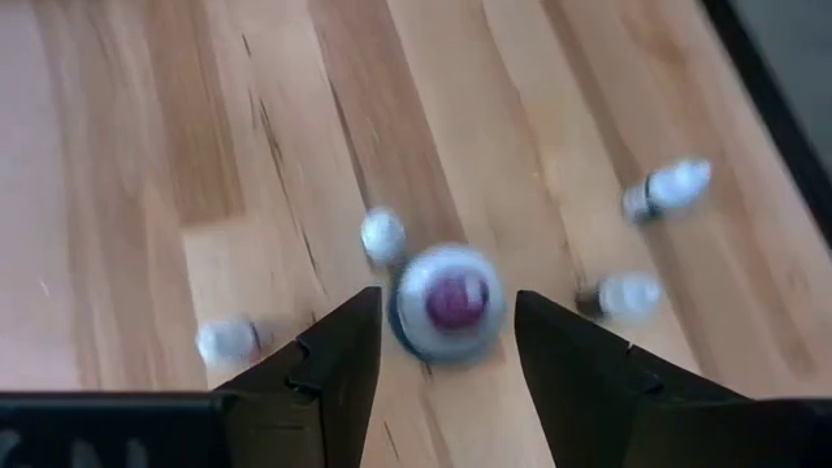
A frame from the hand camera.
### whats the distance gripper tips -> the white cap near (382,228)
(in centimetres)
Approximately 6.4 centimetres

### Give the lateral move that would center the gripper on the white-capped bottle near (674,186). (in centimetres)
Right by 10.0 centimetres

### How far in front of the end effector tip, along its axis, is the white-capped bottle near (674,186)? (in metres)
Approximately 0.082 metres

